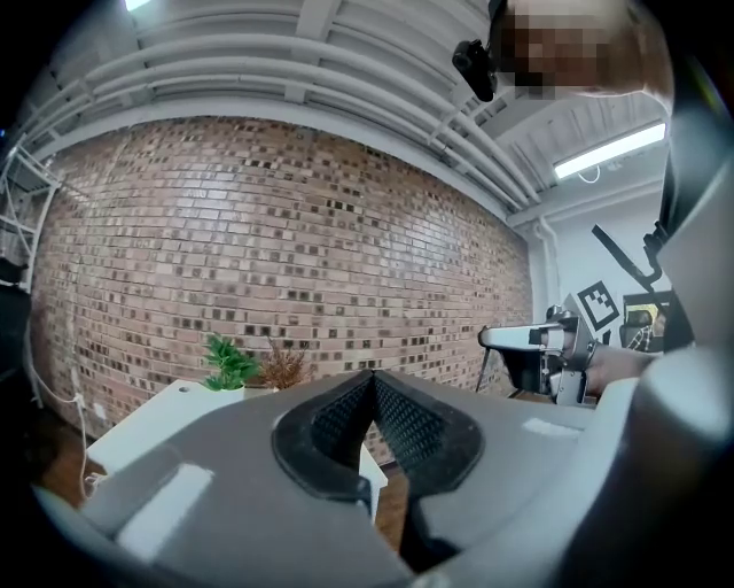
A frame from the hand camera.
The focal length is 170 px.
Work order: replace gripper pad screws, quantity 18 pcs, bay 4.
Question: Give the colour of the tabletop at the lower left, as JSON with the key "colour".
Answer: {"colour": "white"}

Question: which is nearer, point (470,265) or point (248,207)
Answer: Comparing how far point (470,265) and point (248,207) are from the camera, the nearer is point (248,207).

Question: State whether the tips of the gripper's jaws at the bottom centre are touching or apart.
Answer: touching

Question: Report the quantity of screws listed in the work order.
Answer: 18 pcs

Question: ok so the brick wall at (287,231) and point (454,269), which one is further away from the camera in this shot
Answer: Of the brick wall at (287,231) and point (454,269), the more distant from the viewpoint is point (454,269).

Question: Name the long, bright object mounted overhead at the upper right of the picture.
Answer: a ceiling light

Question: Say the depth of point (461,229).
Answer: In camera coordinates, point (461,229) has a depth of 141 cm.

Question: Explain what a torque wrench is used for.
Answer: It is used to tighten a bolt or nut to a specific torque.

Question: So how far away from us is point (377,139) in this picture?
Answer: The camera depth at point (377,139) is 111 cm.

